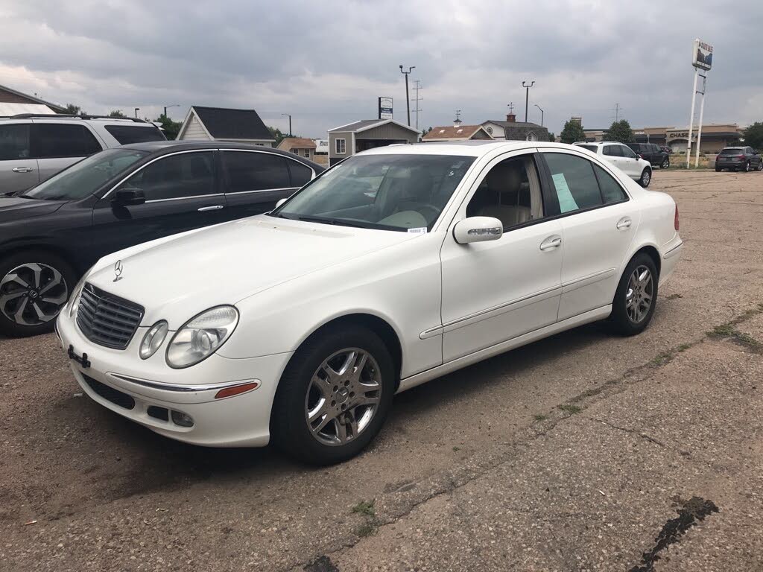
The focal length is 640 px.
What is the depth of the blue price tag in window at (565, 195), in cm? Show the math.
Edge pixels: (559, 173), (570, 212)
Physical size ≈ 29.2 cm
Size in pixels = sqrt((570 - 559)^2 + (212 - 173)^2) = 41 px
Distance = focal length * physical size / size in pixels = 640 * 29.2 / 41 = 455.8 cm
